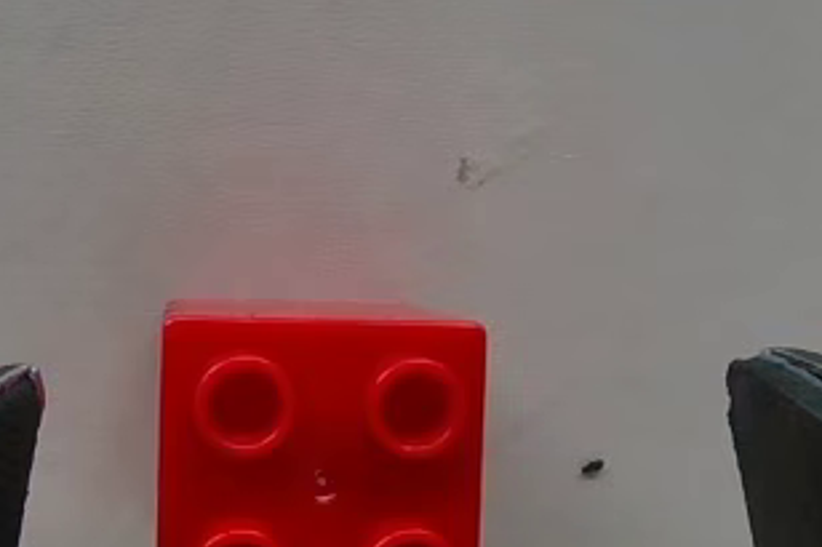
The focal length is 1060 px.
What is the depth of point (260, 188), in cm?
12.7
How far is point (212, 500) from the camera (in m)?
0.10
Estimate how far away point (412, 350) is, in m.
0.10
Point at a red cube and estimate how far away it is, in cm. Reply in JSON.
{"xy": [318, 518], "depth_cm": 10.2}
